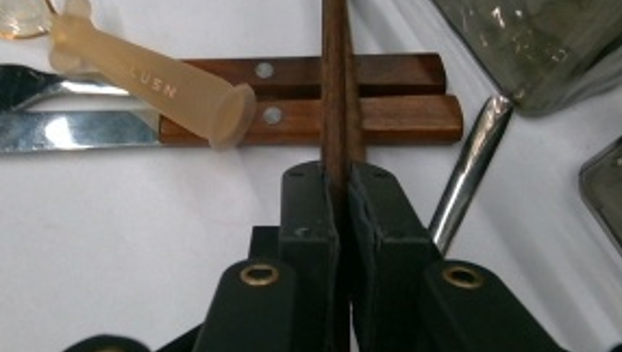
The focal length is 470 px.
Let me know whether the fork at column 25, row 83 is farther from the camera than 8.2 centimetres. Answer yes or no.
yes
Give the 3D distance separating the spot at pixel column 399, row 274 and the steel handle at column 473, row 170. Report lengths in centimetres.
9.1
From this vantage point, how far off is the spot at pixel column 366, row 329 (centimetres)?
7.9
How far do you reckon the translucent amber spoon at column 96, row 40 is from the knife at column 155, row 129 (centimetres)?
3.5
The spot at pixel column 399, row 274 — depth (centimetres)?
7.6
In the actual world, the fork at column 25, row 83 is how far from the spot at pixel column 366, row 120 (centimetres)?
11.8
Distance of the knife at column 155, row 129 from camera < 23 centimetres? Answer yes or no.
yes
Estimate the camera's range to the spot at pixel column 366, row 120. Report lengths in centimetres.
15.1
